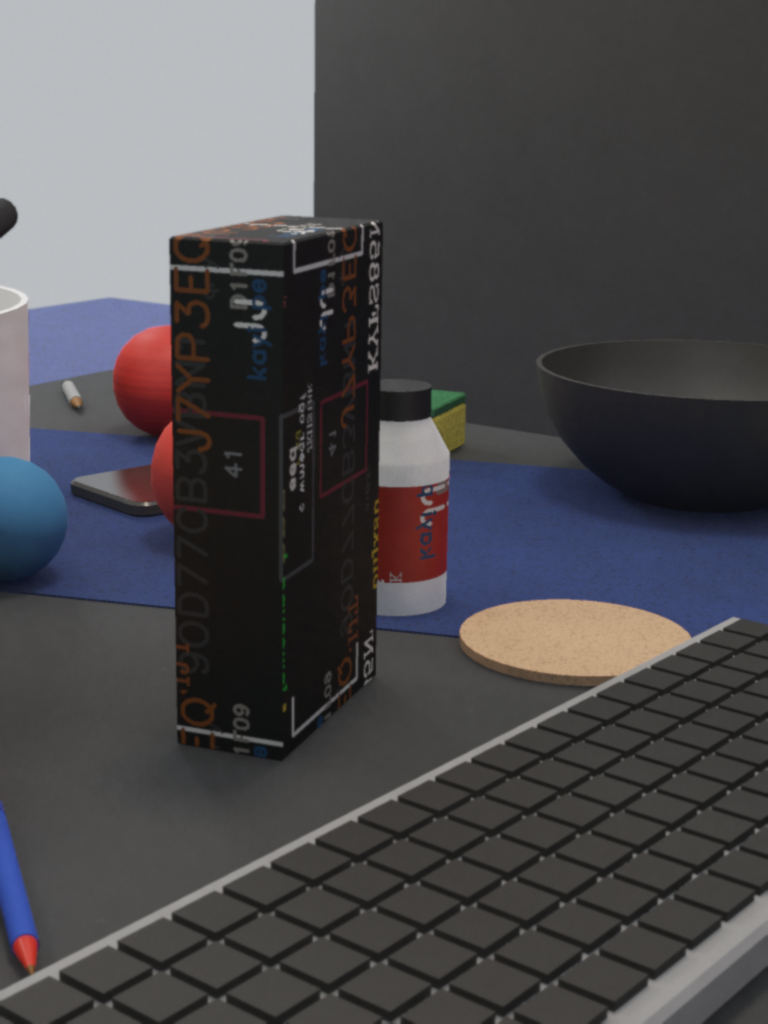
Which is nearer in depth, the box located at (274, 476) or the pen located at (71, 394)?
=> The box, I think.
Length of the straight line joining the box located at (274, 476) and the coaster located at (567, 640)? No need to be exact.
=> My estimate is 188 mm.
Distance between the bottle located at (411, 502) and the surface at (467, 989) please
No need to be exact.
=> Estimated: 334 mm.
Which has the larger depth value, the bottle located at (411, 502) or the surface at (727, 506)?
=> The surface at (727, 506) is further.
From the surface at (228, 291), how far is the pen located at (71, 394)? No need to be exact.
=> That's roughly 638 mm.
